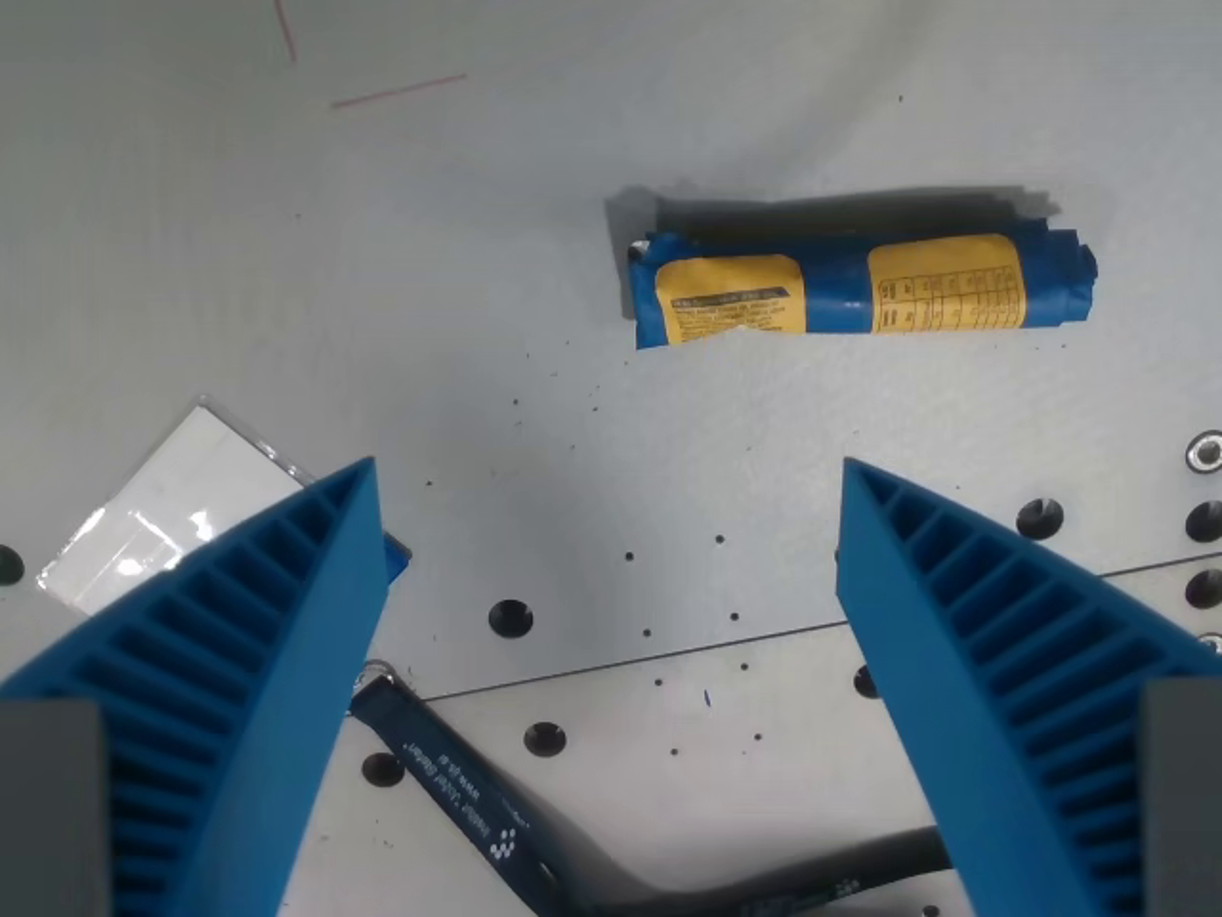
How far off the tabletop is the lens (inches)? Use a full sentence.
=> The camera is 15.7 inches above the tabletop.
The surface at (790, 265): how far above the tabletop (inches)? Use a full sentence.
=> The surface at (790, 265) is 1.1 inches above the tabletop.
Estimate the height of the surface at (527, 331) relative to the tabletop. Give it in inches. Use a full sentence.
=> The surface at (527, 331) is 0.0 inches above the tabletop.
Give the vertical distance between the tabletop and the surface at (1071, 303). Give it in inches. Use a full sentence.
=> Relative to the tabletop, the height of the surface at (1071, 303) is 1.5 inches.
